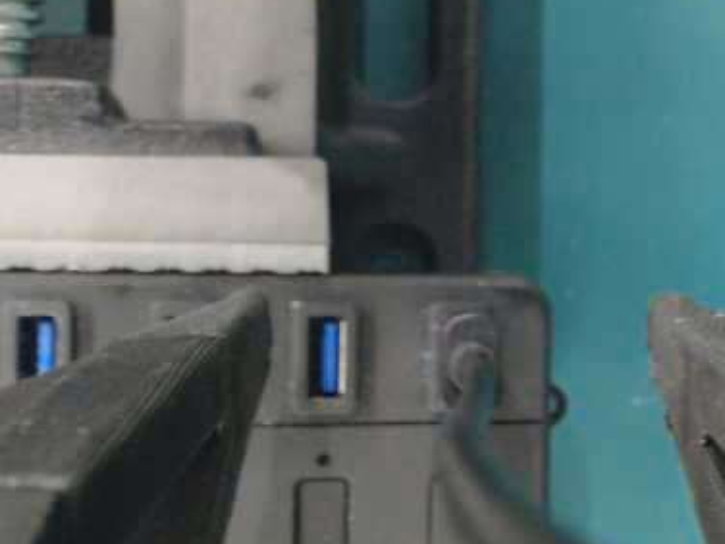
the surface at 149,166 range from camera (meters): 0.19
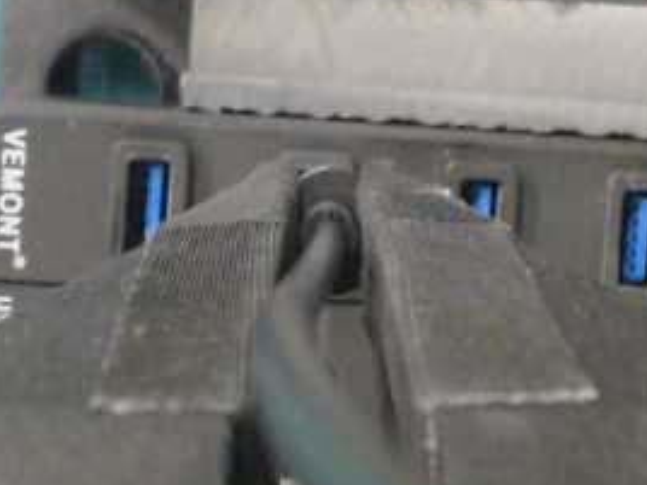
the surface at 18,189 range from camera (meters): 0.19
